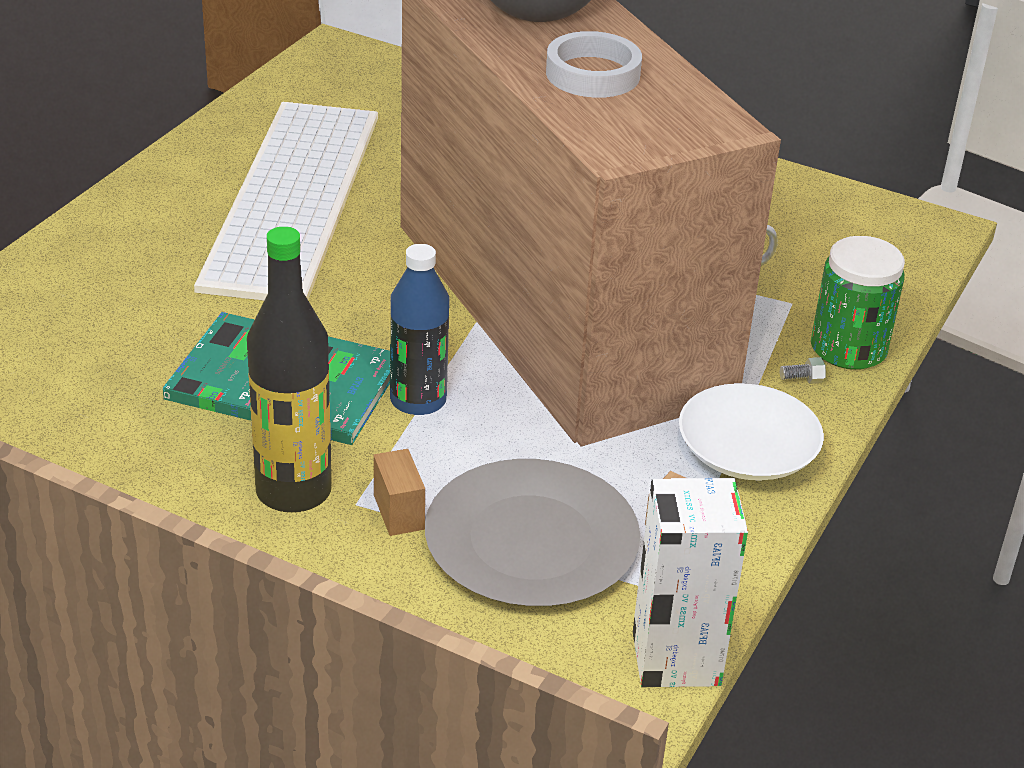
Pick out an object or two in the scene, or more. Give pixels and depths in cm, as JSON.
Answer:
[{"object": "box", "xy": [688, 581], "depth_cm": 150.4}]

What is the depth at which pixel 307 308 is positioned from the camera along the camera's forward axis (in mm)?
1632

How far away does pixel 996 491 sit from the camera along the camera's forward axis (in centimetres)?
324.8

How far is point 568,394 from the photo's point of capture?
6.003ft

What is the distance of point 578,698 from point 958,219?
1082 mm

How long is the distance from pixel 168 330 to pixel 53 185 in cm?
208.8

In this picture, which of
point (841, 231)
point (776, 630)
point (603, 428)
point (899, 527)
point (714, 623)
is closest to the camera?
point (714, 623)

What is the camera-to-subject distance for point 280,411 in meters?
1.666

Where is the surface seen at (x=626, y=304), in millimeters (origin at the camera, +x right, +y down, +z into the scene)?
(113, -79, 1752)

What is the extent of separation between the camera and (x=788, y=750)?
2.742 meters

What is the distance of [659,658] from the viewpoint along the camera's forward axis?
1561 millimetres

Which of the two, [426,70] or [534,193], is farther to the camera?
[426,70]

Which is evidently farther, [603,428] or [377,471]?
[603,428]

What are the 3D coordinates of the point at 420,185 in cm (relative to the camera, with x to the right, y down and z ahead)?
(-10.7, -23.1, 206.2)

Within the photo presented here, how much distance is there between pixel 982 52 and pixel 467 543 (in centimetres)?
171.1

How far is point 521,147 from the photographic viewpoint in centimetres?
178.3

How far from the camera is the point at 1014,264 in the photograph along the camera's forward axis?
3.011 metres

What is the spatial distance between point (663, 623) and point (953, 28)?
3.564 m
